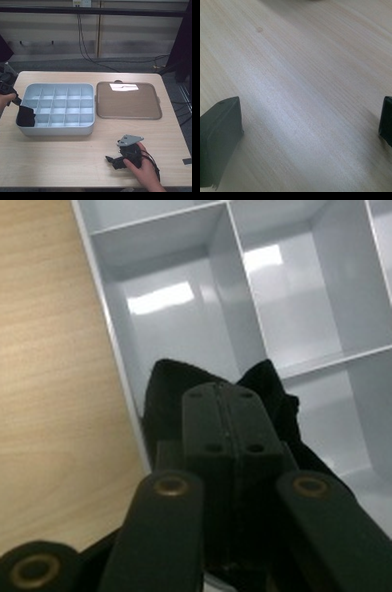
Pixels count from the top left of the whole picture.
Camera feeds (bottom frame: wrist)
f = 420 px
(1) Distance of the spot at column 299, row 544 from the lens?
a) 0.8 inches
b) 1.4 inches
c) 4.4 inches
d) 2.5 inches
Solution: d) 2.5 inches
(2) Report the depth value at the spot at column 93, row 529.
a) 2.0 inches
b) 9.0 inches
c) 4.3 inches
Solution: b) 9.0 inches
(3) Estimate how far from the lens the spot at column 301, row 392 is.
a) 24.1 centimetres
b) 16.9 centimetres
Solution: a) 24.1 centimetres
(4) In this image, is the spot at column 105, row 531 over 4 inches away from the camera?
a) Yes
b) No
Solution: a) Yes
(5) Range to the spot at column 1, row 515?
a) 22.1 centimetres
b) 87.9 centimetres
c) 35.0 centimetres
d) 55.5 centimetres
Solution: a) 22.1 centimetres
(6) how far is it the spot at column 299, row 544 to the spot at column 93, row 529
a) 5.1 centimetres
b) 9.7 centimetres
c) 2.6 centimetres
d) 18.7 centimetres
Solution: d) 18.7 centimetres
